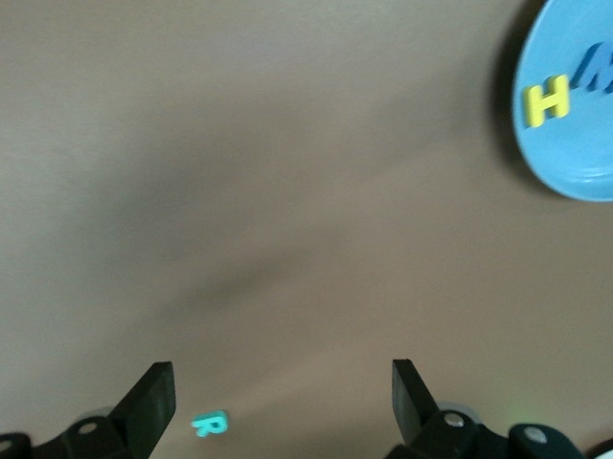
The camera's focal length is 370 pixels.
The actual distance between the spot at pixel (x=266, y=311) and the spot at pixel (x=419, y=94) is close to nine inches.
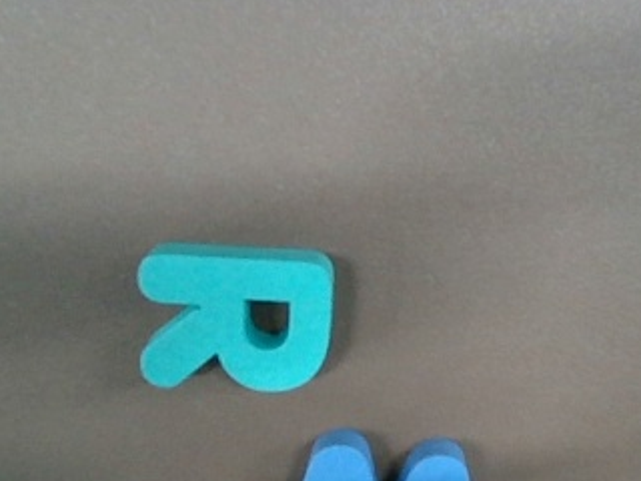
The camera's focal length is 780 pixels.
The actual distance between the spot at pixel (x=87, y=141) and the spot at pixel (x=613, y=425) is close to four inches.
